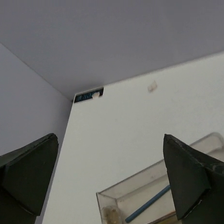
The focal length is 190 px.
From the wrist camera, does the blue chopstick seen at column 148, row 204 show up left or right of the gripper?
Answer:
right
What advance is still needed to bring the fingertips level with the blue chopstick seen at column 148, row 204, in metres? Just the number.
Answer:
0.012
